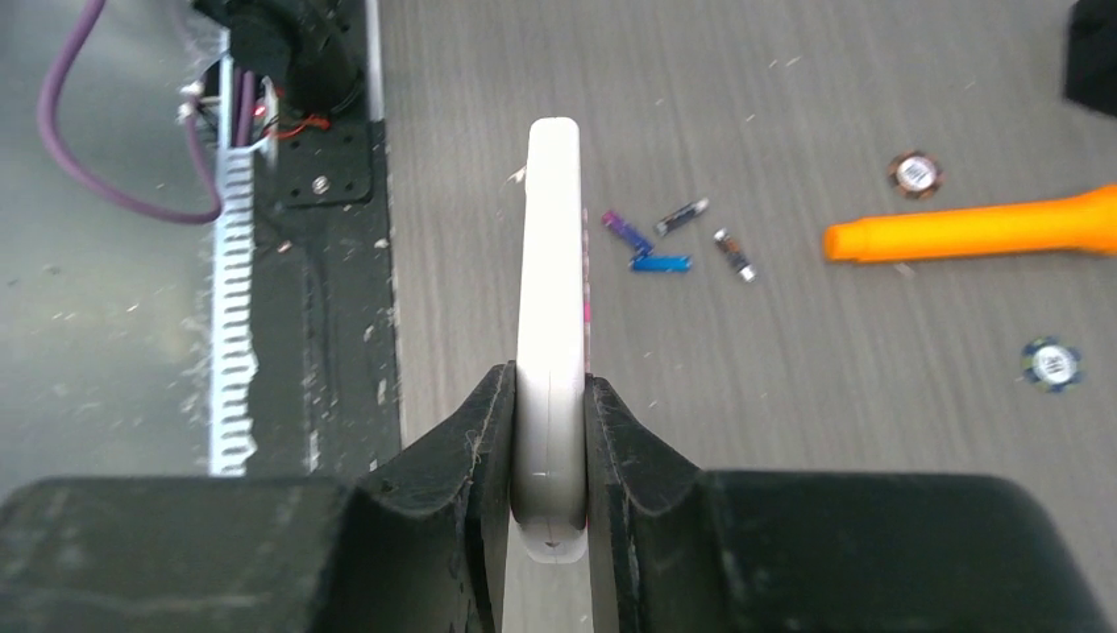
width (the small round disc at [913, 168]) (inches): 1.5
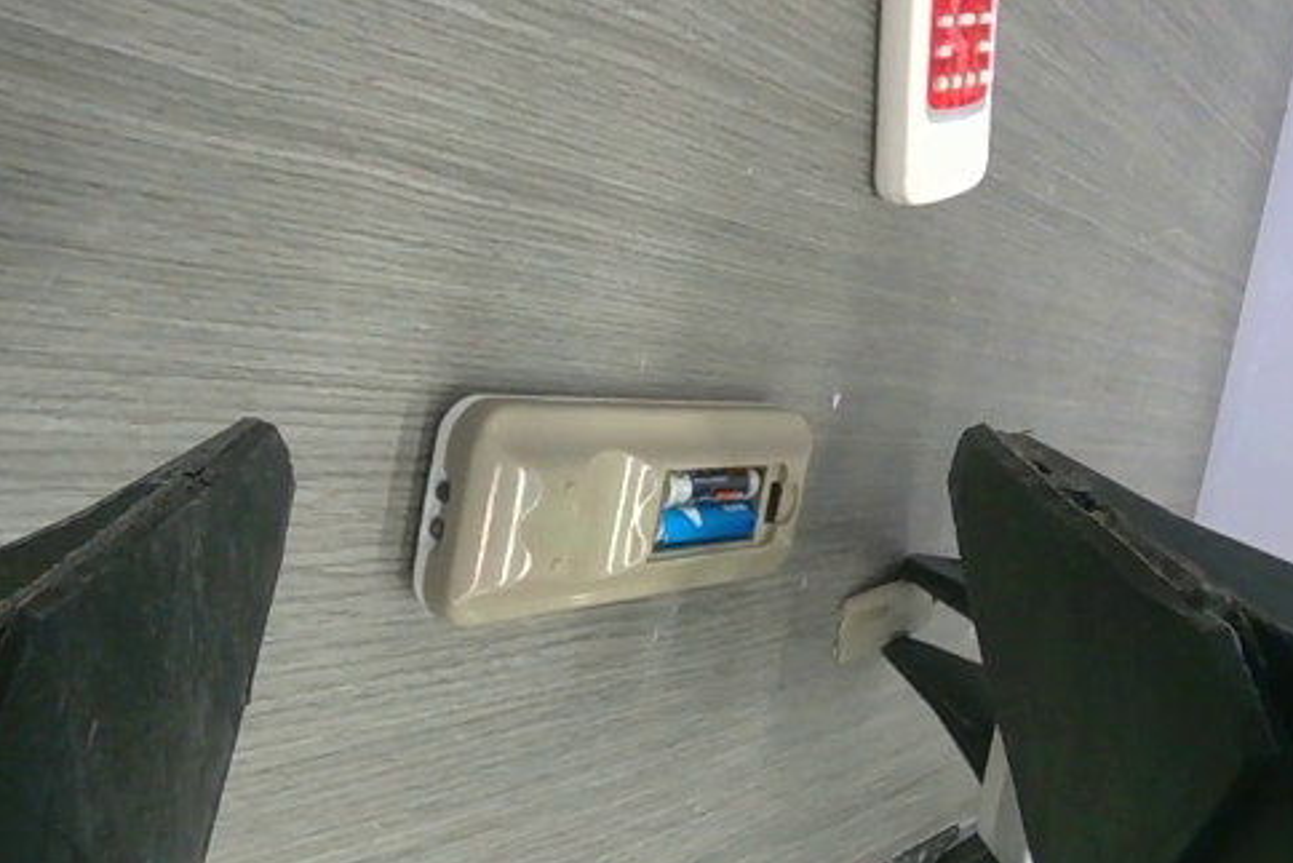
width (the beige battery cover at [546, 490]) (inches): 1.8
